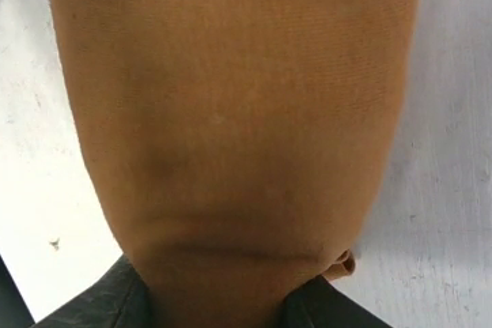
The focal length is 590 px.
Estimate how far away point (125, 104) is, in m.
0.089
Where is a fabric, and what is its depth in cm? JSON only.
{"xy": [233, 27], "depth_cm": 7.8}
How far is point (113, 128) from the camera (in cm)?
9.2
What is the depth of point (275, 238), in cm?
9.7
